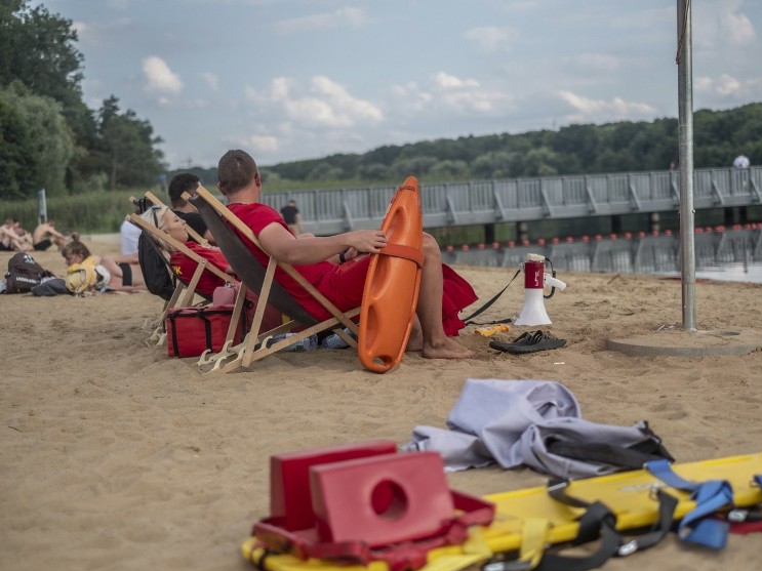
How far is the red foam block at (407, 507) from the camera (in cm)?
251.4
